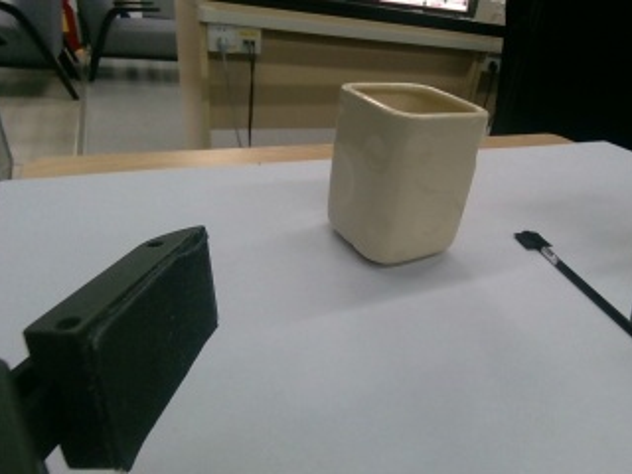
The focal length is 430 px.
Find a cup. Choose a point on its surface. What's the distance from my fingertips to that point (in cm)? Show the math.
Where the fingertips would meet: at (417, 244), depth ≈ 11.2 cm
Cup: at (409, 131), depth ≈ 24.5 cm
Forward = object depth − fingertip depth = 24.5 − 11.2 = 13.3 cm
Right of the fingertips ≈ 0.8 cm
Down from the fingertips ≈ -6.2 cm
Straight-line distance = √(forward² + right² + down²) = √(13.3² + 0.8² + (-6.2)²) = 14.7 cm
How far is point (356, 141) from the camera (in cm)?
27.4
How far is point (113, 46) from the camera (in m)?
3.15
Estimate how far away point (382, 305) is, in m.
0.27
